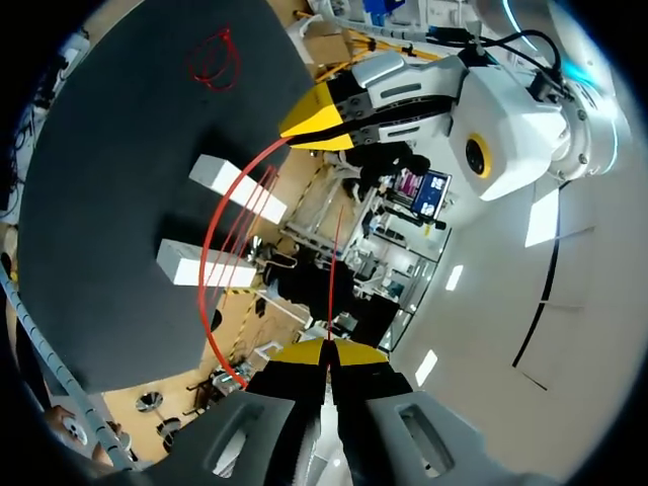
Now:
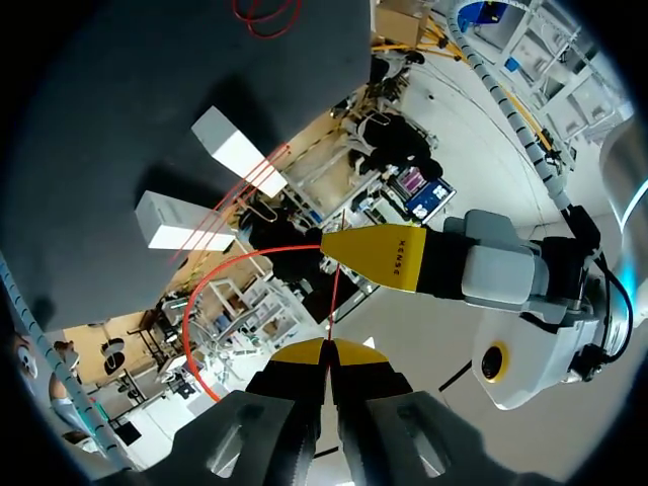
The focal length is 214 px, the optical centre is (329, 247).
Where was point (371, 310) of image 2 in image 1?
[421, 327]
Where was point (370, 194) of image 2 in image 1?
[375, 212]
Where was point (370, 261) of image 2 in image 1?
[305, 115]
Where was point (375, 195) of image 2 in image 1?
[380, 212]
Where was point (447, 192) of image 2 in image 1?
[443, 181]
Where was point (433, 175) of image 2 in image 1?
[423, 168]
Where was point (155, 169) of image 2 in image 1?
[167, 220]
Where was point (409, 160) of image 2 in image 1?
[396, 164]
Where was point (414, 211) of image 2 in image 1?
[422, 211]
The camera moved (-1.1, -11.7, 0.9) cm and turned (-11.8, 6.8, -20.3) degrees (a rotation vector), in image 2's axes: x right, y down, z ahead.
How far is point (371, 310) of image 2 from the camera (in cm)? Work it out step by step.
In image 1: (421, 327)
Lens distortion: too large to triangulate
Estimated depth ≈ 538.2 cm
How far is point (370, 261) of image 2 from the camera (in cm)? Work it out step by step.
In image 1: (305, 115)
Lens distortion: too large to triangulate
Estimated depth ≈ 9.0 cm
